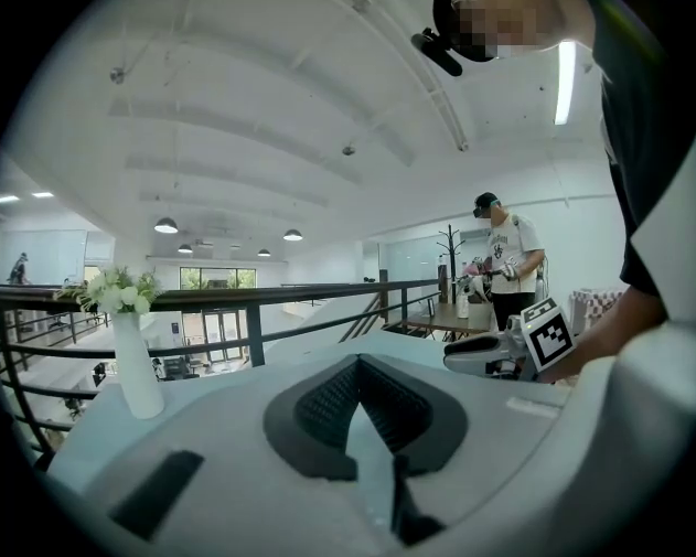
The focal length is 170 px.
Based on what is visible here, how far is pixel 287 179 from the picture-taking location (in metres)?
3.79

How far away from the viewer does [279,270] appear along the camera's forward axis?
6.28 m

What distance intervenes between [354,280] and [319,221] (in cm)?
254.5

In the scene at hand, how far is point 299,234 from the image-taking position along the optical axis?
4416 mm

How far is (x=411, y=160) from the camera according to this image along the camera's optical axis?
308.8 cm

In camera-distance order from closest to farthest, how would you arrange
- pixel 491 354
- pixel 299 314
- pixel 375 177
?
pixel 491 354 < pixel 375 177 < pixel 299 314

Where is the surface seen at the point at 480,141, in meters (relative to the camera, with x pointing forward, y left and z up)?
(2.017, -2.440, 2.559)

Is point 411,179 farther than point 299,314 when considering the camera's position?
No

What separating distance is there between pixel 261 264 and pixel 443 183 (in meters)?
6.49

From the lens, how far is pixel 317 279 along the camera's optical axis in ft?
18.34

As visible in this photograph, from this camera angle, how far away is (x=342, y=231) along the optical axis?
4.81m

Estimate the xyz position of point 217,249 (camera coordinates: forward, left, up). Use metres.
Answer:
(5.129, 4.691, 1.011)

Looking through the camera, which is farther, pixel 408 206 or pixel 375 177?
pixel 375 177

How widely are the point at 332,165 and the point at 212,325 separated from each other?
24.259 ft

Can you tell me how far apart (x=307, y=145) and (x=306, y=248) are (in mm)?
3688

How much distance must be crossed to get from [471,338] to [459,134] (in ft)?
11.46

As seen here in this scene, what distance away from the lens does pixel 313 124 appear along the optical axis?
2272 millimetres

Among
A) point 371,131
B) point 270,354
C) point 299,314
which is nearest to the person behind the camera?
point 270,354

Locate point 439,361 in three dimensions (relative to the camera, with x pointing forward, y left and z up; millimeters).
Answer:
(512, -324, -298)

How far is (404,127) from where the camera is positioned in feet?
7.36

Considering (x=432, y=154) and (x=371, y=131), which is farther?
(x=432, y=154)

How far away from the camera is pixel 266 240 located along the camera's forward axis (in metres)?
6.22

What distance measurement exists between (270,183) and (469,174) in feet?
15.19
